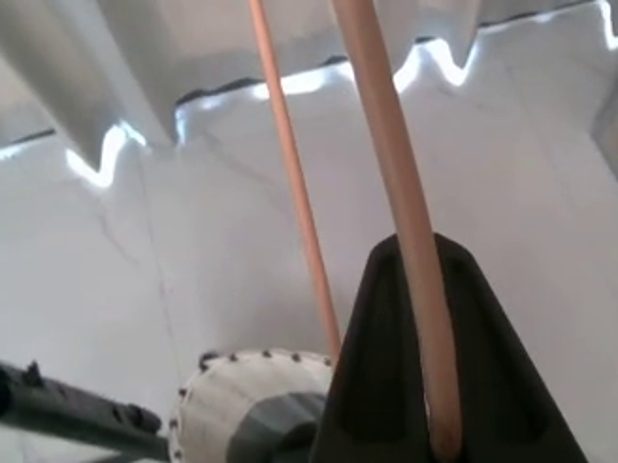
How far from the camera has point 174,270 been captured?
1.20 metres

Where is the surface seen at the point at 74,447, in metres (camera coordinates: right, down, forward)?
(-0.403, 0.374, 1.072)

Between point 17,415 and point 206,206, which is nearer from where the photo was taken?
point 17,415

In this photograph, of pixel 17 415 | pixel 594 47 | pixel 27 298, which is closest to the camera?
pixel 17 415

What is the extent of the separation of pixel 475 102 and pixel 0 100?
0.94 m

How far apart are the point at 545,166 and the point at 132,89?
0.81 m

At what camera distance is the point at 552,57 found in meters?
1.34

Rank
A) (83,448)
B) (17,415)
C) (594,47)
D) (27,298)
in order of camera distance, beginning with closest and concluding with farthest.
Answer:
(17,415)
(83,448)
(27,298)
(594,47)

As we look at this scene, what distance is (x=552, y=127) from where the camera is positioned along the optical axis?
1.27 m

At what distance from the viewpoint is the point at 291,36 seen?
1234 millimetres

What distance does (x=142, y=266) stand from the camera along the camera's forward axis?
1206 mm

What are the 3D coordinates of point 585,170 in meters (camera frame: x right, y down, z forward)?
(0.569, -0.127, 1.219)

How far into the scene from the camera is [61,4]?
0.98 meters

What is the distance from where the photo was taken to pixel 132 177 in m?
1.29

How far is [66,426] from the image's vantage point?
43.3 cm

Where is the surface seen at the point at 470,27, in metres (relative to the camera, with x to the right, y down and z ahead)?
(0.330, -0.415, 1.241)

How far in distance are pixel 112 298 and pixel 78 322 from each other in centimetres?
7.4

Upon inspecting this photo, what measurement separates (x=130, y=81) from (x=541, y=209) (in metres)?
0.81

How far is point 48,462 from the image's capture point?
41.96 inches

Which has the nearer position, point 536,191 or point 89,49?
point 89,49

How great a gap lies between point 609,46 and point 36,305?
4.329 ft

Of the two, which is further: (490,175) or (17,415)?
(490,175)

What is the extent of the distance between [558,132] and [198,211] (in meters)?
0.76
